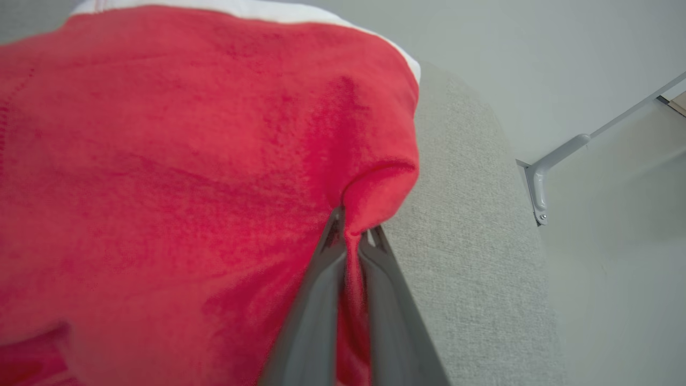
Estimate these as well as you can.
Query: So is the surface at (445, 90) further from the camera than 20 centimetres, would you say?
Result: yes
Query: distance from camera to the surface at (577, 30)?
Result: 49.2 centimetres
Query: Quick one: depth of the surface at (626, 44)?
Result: 49.7 centimetres
